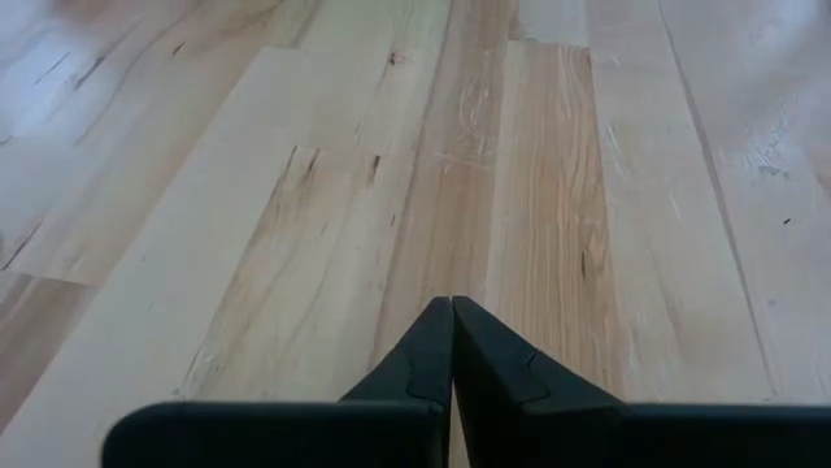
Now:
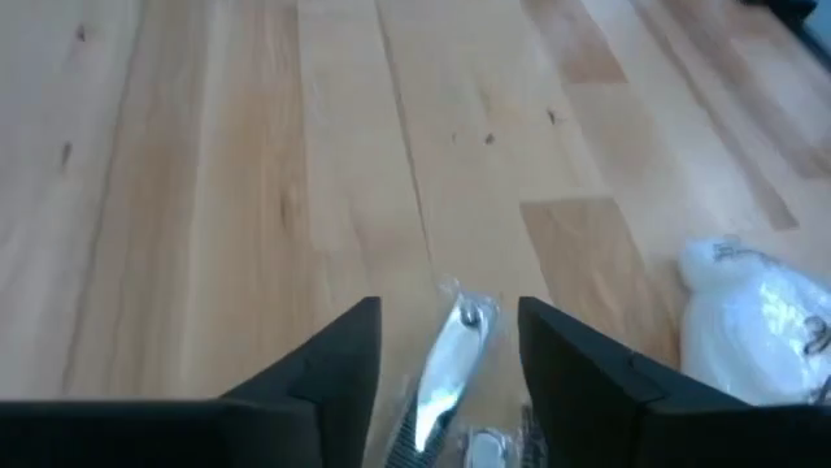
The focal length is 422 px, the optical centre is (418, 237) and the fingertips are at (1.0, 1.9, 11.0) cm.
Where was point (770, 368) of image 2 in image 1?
out of view
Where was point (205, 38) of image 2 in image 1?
[500, 73]
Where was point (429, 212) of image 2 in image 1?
[760, 303]
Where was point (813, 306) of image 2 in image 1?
out of view
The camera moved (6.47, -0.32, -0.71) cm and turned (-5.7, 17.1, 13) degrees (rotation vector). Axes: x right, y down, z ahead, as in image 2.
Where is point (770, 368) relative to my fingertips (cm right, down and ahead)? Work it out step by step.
In image 1: out of view, so can't triangulate
Depth by eye ≈ 12.3 cm
Right of the camera ≈ 10.4 cm
Down from the camera ≈ 3.9 cm
Offset = (right, down, depth) − fingertips = (10.4, 3.9, 12.3) − (1.0, 1.9, 11.0) = (9.4, 2.0, 1.3) cm
Between the fingers? no
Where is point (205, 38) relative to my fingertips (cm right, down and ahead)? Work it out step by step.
In image 1: (500, 73)
Lens distortion: small
Corrected for the turn = (500, 73) rotated by (5.7, -17.1, -13) degrees = (329, 22)
Disparity in x = 329 − 205 = 124 px
Pixels from centre = 329 − 418 = -89 px
Depth = (focal length × move right − pixels from centre × move ahead) / disparity = (422 × 6.47 − (-89) × (-0.71)) / 124 = (2730.34 − 63.19) / 124 = 2667.15 / 124 = 21.5 cm
Right of the camera ≈ -11.0 cm
Down from the camera ≈ -10.3 cm
Offset = (right, down, depth) − fingertips = (-11.0, -10.3, 21.5) − (1.0, 1.9, 11.0) = (-12.0, -12.2, 10.5) cm
Between the fingers? no
